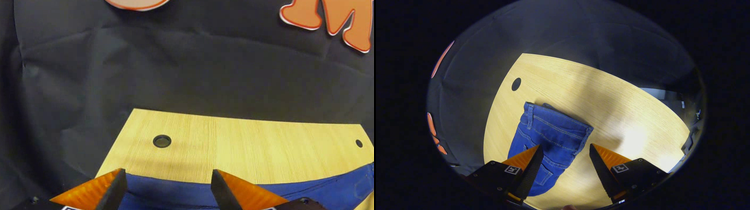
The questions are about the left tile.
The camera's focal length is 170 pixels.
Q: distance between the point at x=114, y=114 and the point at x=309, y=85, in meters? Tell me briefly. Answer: Estimated: 0.657 meters.
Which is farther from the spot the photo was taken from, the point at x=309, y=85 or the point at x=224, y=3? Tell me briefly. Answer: The point at x=309, y=85 is more distant.
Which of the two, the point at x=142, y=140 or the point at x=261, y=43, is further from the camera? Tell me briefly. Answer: The point at x=142, y=140 is farther.
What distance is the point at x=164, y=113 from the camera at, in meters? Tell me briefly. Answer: The depth is 0.594 meters.
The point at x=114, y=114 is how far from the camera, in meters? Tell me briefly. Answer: Estimated at 0.580 meters.
